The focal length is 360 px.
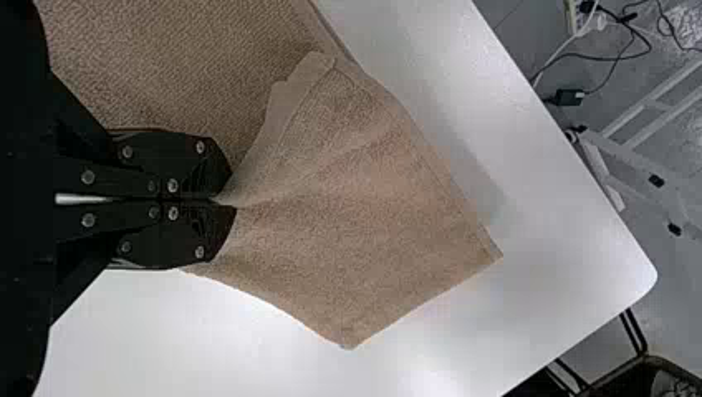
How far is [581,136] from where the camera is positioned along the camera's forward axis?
124.1 cm

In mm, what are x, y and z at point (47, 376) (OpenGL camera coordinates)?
(-267, -155, -309)

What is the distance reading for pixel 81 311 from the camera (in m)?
0.282

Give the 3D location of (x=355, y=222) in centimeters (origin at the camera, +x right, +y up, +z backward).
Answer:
(-0.1, -2.0, -27.7)

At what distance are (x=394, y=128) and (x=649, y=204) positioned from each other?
1421mm

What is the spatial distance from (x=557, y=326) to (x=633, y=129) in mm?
1272

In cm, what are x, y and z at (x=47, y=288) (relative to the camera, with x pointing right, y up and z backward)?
(-6.8, -2.0, -7.9)

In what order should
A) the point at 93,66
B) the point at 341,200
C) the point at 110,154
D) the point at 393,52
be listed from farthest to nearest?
1. the point at 341,200
2. the point at 393,52
3. the point at 93,66
4. the point at 110,154

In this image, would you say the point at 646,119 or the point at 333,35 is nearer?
the point at 333,35

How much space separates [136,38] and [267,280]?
0.176 meters

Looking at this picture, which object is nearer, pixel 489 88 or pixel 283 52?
pixel 283 52

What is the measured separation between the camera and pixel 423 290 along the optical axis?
0.331 meters

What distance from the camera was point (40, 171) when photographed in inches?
3.04

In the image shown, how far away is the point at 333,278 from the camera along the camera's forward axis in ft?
0.982

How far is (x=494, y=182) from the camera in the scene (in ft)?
1.004

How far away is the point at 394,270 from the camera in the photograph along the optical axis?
0.314 meters

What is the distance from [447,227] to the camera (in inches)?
11.73

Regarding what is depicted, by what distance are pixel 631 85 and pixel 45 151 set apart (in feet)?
5.367

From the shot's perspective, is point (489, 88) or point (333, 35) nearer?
point (333, 35)

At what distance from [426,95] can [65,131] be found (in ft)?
0.666

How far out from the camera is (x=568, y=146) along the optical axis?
1.000 ft

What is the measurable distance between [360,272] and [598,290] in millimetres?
322

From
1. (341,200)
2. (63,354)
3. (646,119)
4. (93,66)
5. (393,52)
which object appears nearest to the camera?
(93,66)
